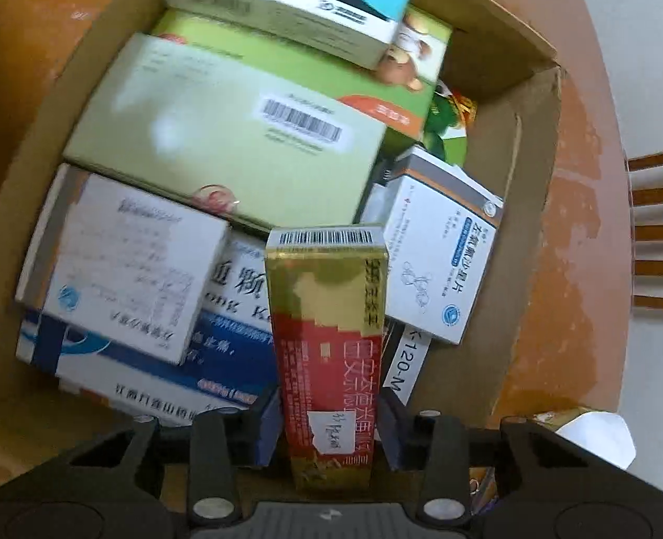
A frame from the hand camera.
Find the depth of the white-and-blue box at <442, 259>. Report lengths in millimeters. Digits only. 180
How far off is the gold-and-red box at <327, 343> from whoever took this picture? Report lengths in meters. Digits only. 0.116
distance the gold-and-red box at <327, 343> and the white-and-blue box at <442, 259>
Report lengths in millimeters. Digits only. 88
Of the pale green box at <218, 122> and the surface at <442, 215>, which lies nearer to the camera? pale green box at <218, 122>
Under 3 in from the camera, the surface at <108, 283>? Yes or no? no
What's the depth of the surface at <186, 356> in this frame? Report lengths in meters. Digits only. 0.160
